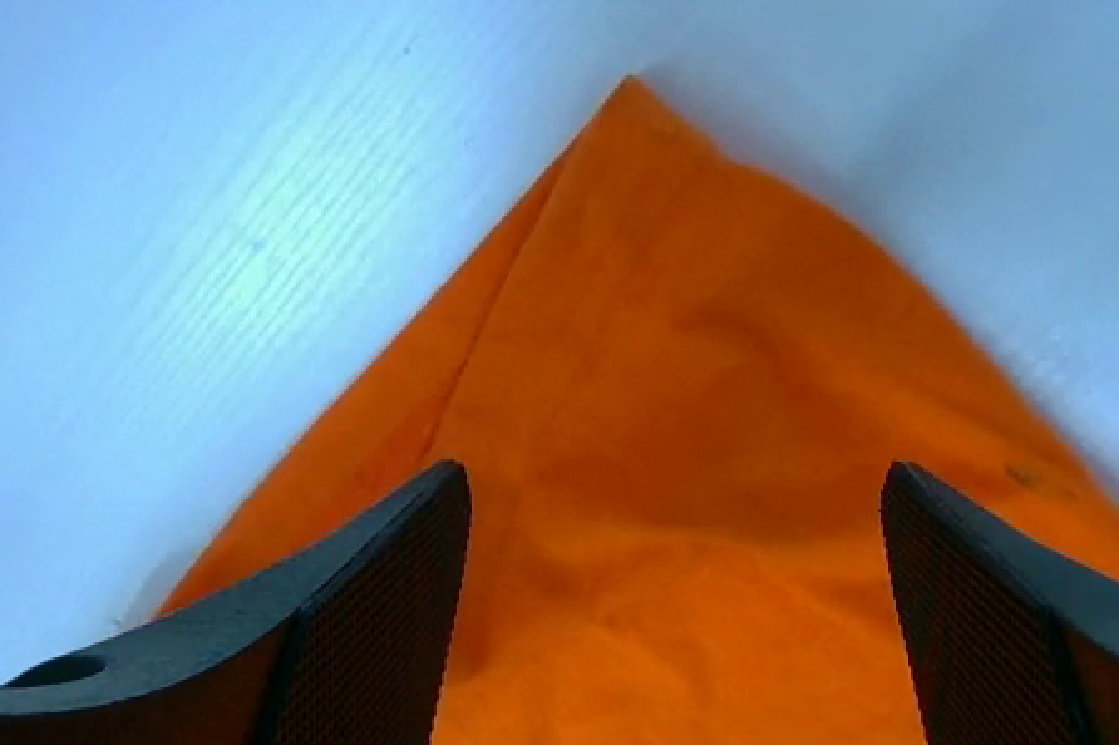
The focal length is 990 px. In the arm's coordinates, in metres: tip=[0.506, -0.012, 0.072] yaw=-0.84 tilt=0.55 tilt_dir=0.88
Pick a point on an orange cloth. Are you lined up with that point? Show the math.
Orange cloth: at (678, 372)
Going straight down, the gripper lands at: (699, 373)
Error right in the image ~ -0.004 m
Error up in the image ~ 0.000 m
Image right, in the arm's axes = (cos(yaw), sin(yaw)) = (cos(-0.84), sin(-0.84)) = (0.667, -0.745)
Image up, in the arm's axes = (-sin(yaw), cos(yaw)) = (0.745, 0.667)
Move = error right * image right + error up * image up = -0.004 * (0.667, -0.745) + 0.000 * (0.745, 0.667) = (-0.003, 0.003) m
Goal = tip + move = (0.506, -0.012) + (-0.003, 0.003) = (0.503, -0.009) m
Distance to move = sqrt((-0.003)**2 + 0.003**2) = 0.004 m
Lined up (within 0.02 m)? 0.004 < 0.02, so yes
